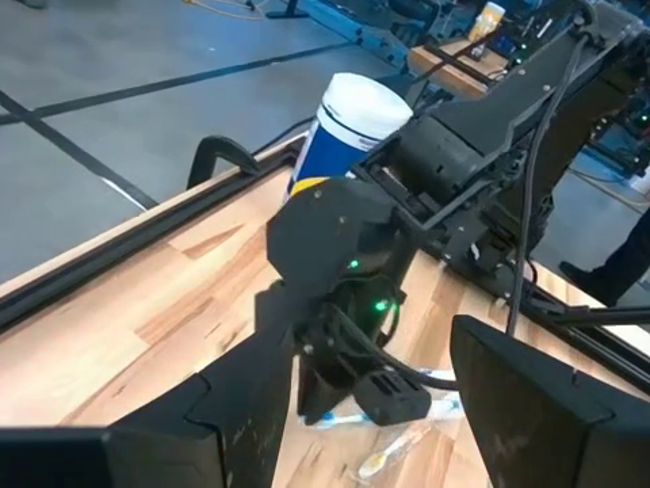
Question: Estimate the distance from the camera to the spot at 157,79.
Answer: 2.6 metres.

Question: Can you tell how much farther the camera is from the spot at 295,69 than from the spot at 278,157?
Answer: 2.8 metres.

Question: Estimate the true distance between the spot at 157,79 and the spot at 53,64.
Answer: 0.5 metres.

